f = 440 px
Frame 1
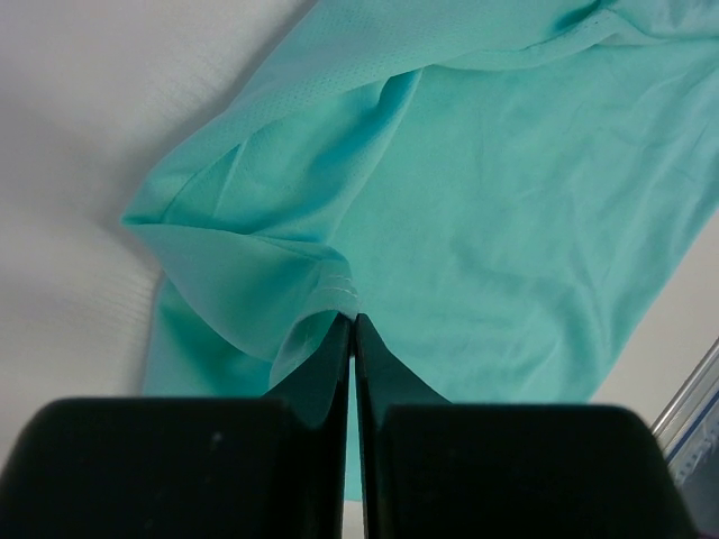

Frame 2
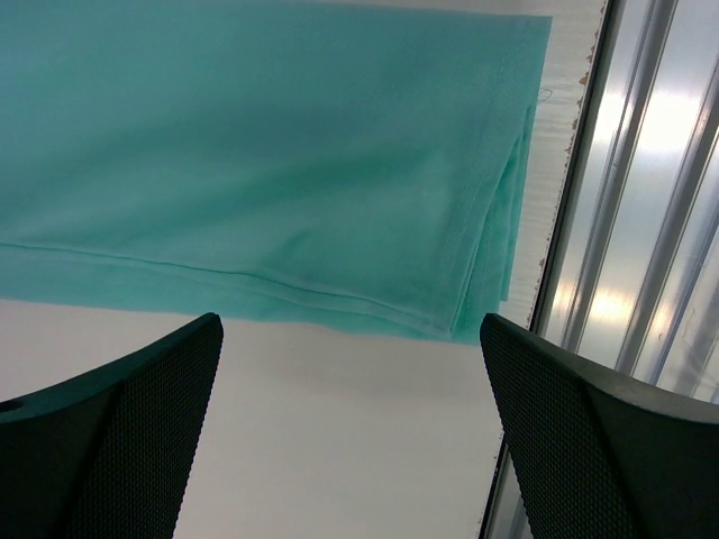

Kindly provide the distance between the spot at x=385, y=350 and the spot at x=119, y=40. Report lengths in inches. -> 8
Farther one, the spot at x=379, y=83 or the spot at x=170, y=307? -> spot at x=170, y=307
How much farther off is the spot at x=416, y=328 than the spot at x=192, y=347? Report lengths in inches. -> 4
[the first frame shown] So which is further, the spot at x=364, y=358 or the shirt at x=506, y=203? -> shirt at x=506, y=203
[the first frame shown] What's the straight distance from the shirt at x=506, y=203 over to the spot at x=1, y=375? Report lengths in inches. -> 9
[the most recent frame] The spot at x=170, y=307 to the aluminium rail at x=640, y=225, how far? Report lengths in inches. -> 10
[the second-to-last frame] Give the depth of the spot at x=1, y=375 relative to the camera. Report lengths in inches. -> 6
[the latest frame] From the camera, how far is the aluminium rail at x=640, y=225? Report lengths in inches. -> 8
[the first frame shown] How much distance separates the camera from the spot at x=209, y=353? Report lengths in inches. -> 8
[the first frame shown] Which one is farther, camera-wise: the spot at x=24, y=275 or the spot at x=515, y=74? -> spot at x=515, y=74
